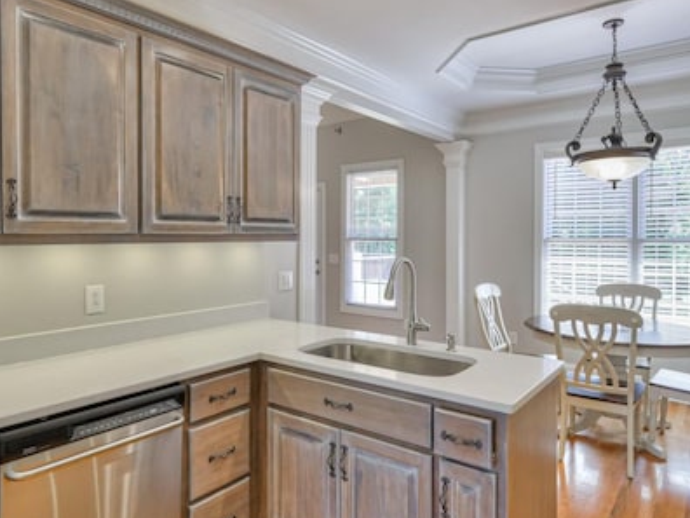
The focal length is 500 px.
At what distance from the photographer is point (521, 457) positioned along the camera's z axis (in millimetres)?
1704

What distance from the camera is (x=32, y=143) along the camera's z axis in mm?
1726

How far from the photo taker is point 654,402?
3617 millimetres

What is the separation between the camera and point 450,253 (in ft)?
17.7

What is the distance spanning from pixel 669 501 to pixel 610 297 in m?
1.95

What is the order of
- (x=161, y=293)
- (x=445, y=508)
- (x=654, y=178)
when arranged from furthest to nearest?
(x=654, y=178) > (x=161, y=293) > (x=445, y=508)

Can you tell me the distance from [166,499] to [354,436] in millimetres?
733

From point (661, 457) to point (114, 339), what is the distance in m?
3.35

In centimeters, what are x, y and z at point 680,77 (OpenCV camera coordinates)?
(269, -146, 404)

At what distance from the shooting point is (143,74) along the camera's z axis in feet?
6.74

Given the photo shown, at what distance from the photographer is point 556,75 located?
4320mm

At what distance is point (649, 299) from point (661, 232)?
611mm

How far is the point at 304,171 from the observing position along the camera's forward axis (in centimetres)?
323

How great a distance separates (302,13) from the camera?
2.80 metres

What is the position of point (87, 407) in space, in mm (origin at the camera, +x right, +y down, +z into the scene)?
(-847, 485, 1653)

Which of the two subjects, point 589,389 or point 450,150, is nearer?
point 589,389

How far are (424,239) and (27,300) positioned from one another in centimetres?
424

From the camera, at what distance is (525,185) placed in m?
5.01

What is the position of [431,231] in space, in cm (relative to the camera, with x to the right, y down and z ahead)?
(95, -32, 559)

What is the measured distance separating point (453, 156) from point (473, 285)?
1392 millimetres

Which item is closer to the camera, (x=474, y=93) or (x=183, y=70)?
(x=183, y=70)

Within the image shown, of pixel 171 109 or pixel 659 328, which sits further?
pixel 659 328

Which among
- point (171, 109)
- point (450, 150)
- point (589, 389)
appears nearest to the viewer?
point (171, 109)
